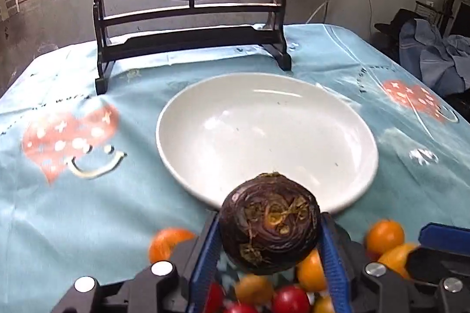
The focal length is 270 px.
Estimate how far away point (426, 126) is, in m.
0.391
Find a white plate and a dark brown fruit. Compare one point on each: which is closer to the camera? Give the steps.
White plate: pixel (228, 130), depth ≈ 33.2 cm
Dark brown fruit: pixel (268, 216), depth ≈ 10.6 cm
Comparison: 10.6 < 33.2
Closer: dark brown fruit
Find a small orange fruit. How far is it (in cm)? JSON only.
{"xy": [310, 271], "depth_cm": 19.3}
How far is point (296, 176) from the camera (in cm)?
28.9
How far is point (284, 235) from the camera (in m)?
0.102
